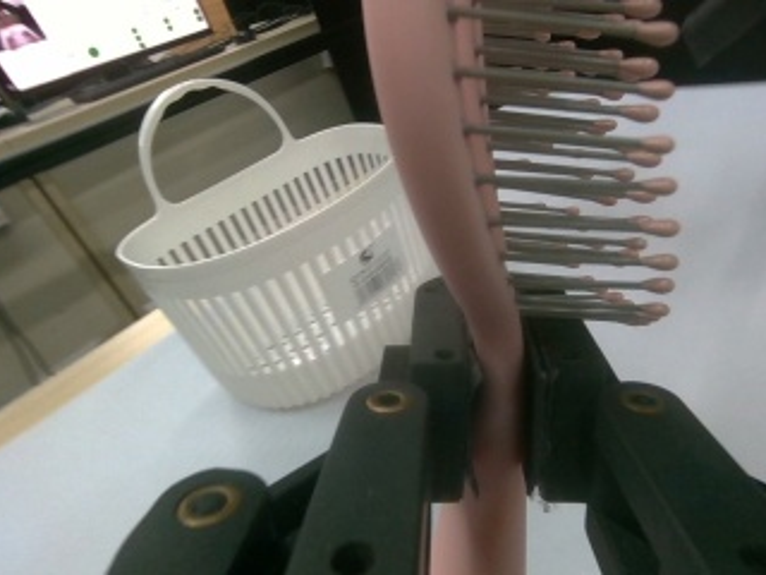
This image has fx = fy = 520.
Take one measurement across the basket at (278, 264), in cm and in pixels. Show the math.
Real size ≈ 16.1 cm
Edge pixels: (231, 392), (305, 139)
Size in the image = √((305 − 231)² + (392 − 139)²) = 264 px
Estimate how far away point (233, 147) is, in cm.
148.9
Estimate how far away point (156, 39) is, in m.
1.556
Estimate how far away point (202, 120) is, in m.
1.405
